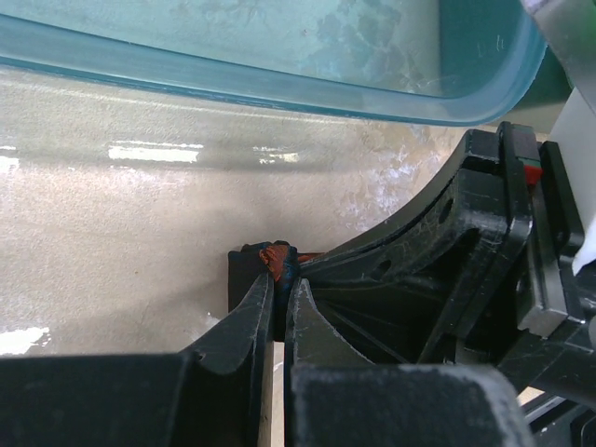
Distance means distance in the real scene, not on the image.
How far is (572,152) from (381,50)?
0.513 feet

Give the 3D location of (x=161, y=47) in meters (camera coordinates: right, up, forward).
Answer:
(-0.065, 0.082, 0.164)

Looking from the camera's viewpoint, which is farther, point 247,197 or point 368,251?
point 247,197

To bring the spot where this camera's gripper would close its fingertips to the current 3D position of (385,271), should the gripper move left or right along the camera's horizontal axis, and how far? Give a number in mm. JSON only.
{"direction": "right", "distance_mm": 36}

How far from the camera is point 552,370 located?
10.8cm

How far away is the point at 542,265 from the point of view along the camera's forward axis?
0.085 meters

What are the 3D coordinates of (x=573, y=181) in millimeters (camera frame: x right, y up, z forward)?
(72, 12, 97)

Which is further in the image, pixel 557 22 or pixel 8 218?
pixel 8 218

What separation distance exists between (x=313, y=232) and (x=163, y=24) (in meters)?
0.126

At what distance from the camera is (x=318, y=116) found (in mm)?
207

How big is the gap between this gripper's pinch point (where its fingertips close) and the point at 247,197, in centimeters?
5.9

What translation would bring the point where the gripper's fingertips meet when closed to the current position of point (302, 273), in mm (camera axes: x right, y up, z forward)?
(7, 4, 13)

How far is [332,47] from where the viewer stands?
21.0cm

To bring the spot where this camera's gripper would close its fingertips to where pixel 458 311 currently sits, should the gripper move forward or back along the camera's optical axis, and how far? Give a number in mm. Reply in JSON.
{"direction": "back", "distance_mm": 39}

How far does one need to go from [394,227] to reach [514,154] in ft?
0.153

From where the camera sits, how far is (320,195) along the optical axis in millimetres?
209

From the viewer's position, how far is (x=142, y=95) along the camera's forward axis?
161 millimetres

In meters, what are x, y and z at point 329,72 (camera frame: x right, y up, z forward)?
(0.014, 0.089, 0.209)

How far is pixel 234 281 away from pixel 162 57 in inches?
3.95

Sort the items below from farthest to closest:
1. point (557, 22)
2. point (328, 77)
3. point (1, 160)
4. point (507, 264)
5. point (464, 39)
point (464, 39) → point (328, 77) → point (1, 160) → point (507, 264) → point (557, 22)

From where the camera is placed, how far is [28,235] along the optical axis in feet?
0.465

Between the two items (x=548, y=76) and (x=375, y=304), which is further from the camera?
(x=548, y=76)

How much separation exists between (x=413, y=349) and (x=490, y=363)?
0.113ft

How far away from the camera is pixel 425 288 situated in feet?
0.382

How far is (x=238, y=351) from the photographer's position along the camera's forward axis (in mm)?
76

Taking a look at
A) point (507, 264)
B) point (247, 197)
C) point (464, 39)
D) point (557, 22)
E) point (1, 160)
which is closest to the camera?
point (557, 22)

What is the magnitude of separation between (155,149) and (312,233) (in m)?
0.092
